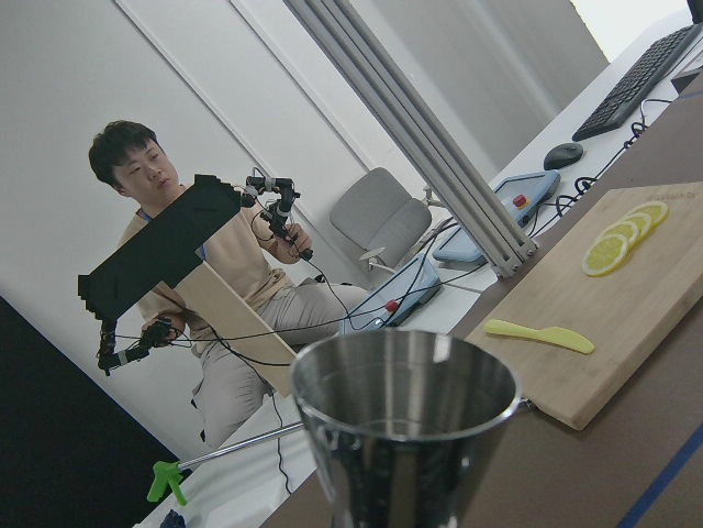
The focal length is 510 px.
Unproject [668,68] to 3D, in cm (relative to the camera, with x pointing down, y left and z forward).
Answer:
(-48.3, -77.2, 124.0)

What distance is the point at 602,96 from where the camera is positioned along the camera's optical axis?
4.715 feet

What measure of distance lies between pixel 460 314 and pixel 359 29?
0.572 m

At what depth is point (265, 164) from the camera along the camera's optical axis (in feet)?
8.434

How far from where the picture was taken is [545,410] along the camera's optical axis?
485 millimetres

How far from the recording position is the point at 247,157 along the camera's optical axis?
2535 millimetres

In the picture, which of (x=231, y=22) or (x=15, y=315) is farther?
(x=231, y=22)

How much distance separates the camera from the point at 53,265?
90.08 inches

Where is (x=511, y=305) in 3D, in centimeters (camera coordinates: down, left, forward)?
(4.9, -20.5, 65.9)

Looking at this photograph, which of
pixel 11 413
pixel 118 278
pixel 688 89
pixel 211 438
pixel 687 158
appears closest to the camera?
pixel 687 158

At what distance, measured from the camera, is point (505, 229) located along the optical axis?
2.419 ft

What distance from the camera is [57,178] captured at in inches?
89.81

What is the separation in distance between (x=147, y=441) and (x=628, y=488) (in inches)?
93.71

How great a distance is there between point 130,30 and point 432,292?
6.672 feet

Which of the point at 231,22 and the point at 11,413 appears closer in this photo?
the point at 11,413

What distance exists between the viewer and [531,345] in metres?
0.566

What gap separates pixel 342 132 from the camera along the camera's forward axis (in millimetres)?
2673

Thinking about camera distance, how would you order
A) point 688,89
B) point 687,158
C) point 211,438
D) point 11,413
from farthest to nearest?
point 11,413
point 211,438
point 688,89
point 687,158

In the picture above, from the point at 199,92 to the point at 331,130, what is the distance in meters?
0.670

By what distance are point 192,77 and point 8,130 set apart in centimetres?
83.0

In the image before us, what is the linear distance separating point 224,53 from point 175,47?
227mm

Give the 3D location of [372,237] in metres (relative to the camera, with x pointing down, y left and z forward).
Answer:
(-0.150, -0.104, 2.561)

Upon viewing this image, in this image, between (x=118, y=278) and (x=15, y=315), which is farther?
(x=15, y=315)
